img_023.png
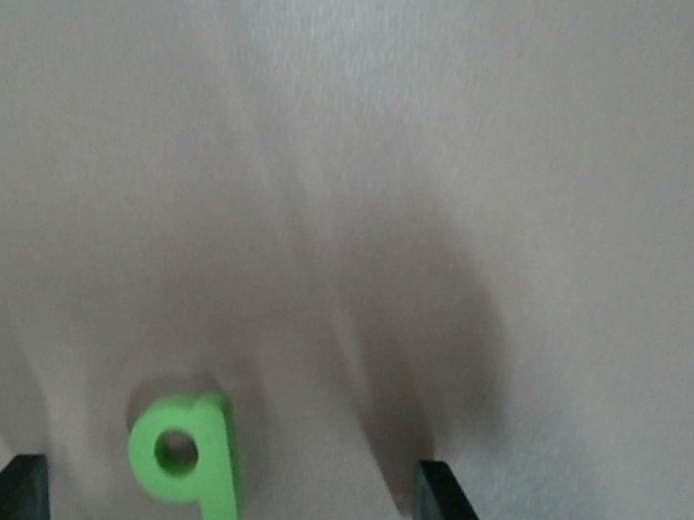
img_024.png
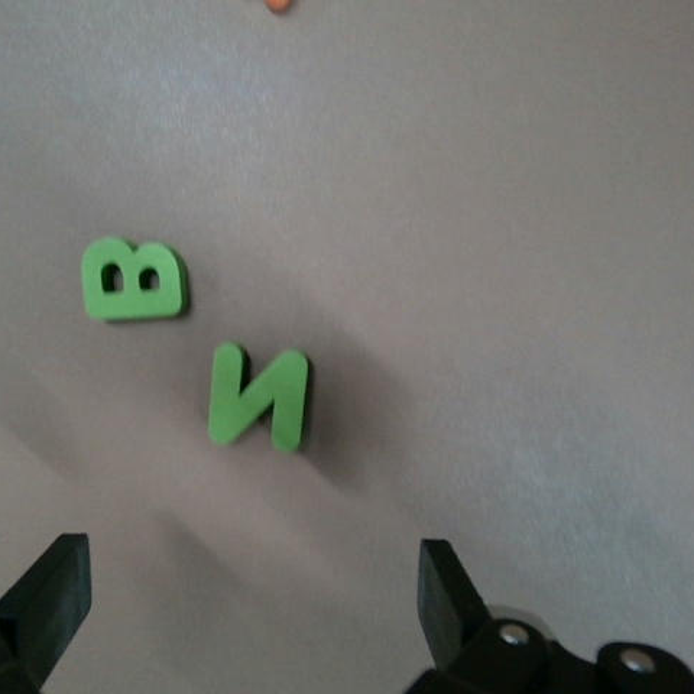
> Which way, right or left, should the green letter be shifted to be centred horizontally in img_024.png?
right
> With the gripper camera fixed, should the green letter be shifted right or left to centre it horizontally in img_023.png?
right
